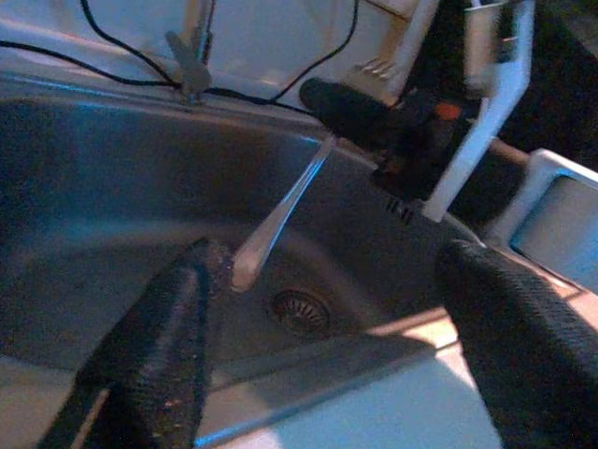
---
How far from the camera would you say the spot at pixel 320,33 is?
The distance from the camera to the spot at pixel 320,33 is 574 millimeters.
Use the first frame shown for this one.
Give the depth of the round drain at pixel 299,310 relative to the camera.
The round drain at pixel 299,310 sits 507 millimeters from the camera.
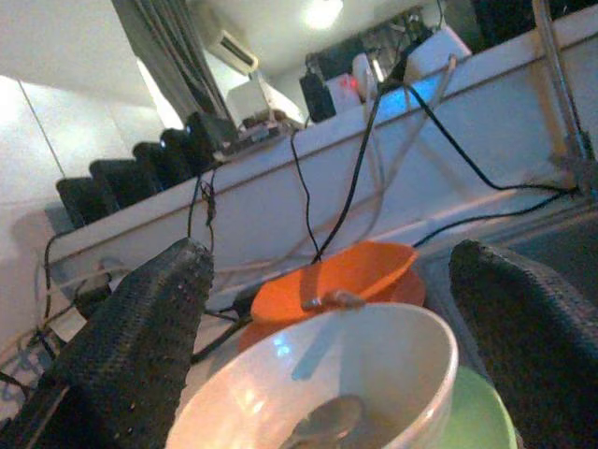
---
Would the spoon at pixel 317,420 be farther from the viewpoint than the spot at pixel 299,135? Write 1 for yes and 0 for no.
0
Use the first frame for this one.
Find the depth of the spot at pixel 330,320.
Relative to the camera, the spot at pixel 330,320 sits at a depth of 509 millimeters.
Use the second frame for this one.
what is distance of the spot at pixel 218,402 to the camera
The range from the camera to the spot at pixel 218,402 is 254 millimeters.
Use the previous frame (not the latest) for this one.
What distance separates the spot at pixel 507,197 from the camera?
Seen from the camera, the spot at pixel 507,197 lies at a depth of 159 millimeters.
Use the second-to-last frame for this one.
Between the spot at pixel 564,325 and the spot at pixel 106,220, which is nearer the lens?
Of the spot at pixel 106,220 and the spot at pixel 564,325, the one in front from the camera's view is the spot at pixel 564,325.
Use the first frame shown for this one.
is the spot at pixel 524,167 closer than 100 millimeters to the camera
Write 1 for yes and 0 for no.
0
